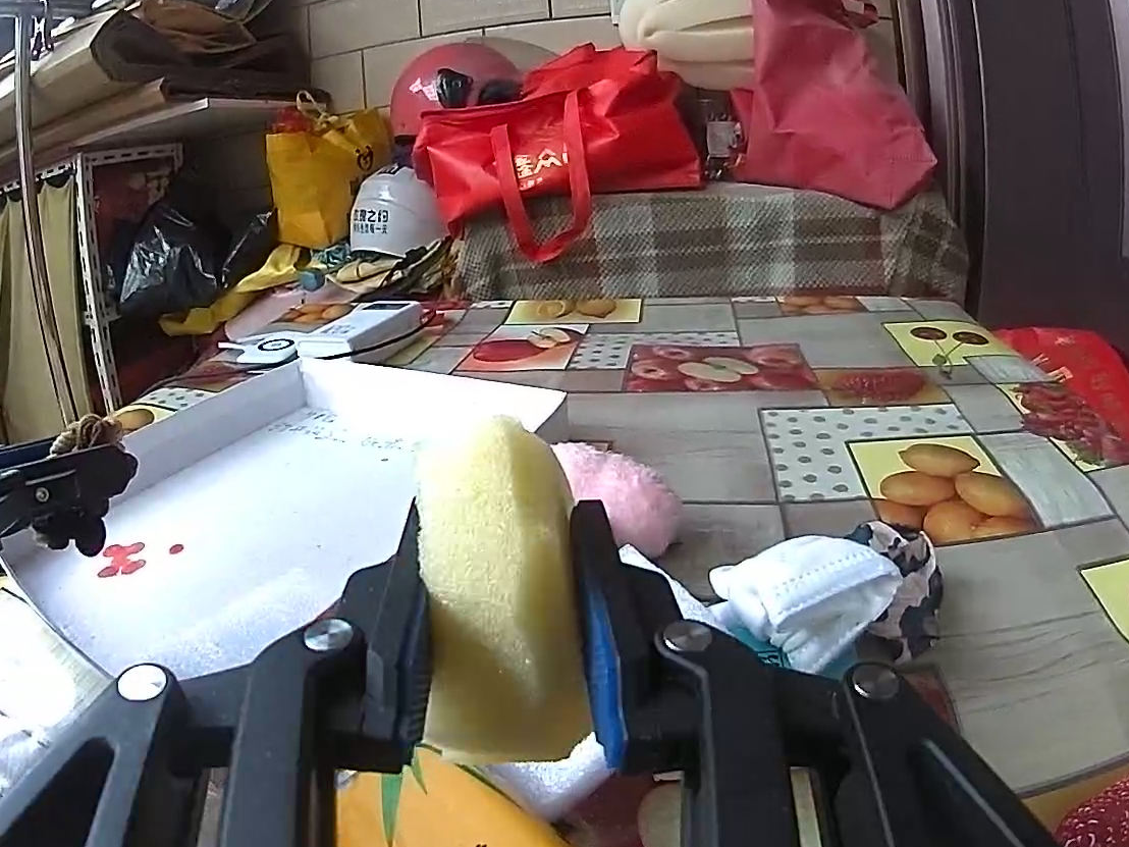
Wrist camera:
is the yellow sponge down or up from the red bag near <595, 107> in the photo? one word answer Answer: Down.
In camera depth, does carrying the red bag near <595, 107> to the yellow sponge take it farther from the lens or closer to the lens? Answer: Closer.
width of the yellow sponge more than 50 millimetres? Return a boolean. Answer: False
